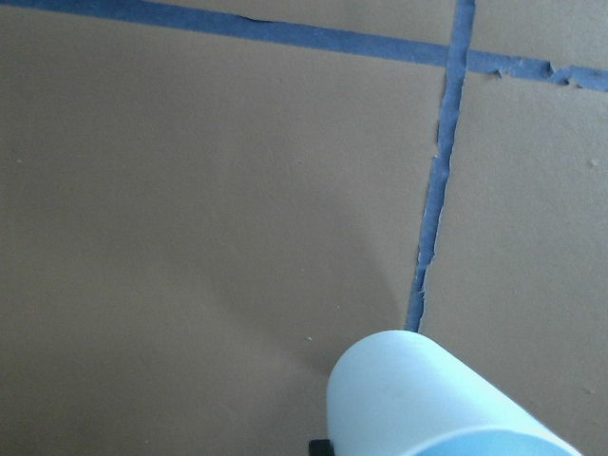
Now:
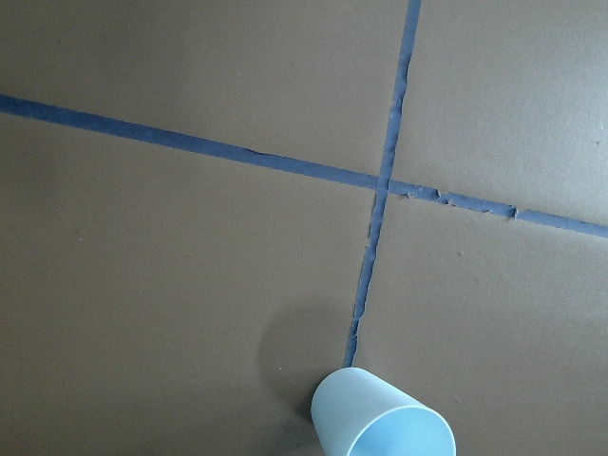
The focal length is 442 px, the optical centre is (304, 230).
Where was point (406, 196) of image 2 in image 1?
[496, 75]
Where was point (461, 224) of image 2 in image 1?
[592, 117]
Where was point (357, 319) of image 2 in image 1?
[423, 268]
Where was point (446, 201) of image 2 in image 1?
[565, 81]
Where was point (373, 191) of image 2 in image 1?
[442, 69]
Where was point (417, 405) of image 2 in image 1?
[515, 402]
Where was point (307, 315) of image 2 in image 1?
[346, 262]
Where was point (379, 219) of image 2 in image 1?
[453, 114]
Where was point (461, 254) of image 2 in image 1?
[593, 165]
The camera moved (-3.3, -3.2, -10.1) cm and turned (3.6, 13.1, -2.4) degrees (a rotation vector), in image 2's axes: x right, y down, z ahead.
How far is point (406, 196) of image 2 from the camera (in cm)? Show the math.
Match in image 1: (496, 75)
Lens distortion: small
Corrected for the turn = (496, 75) rotated by (-3.6, -13.1, 2.4) degrees = (388, 120)
Disparity in y = 120 − 196 = -76 px
Pixels from centre = 120 − 230 = -110 px
Depth = (focal length × move down − pixels from centre × move ahead) ÷ disparity = (442 × (-3.2) − (-110) × (-10.1)) ÷ (-76) = (-1414.4 − 1111) ÷ (-76) = -2525.4 ÷ (-76) = 33.2 cm
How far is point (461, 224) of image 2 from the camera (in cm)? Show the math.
Match in image 1: (592, 117)
Lens distortion: small
Corrected for the turn = (592, 117) rotated by (-3.6, -13.1, 2.4) degrees = (466, 165)
Disparity in y = 165 − 224 = -59 px
Pixels from centre = 165 − 230 = -65 px
Depth = (focal length × move down − pixels from centre × move ahead) ÷ disparity = (442 × (-3.2) − (-65) × (-10.1)) ÷ (-59) = (-1414.4 − 656.5) ÷ (-59) = -2070.9 ÷ (-59) = 35.1 cm
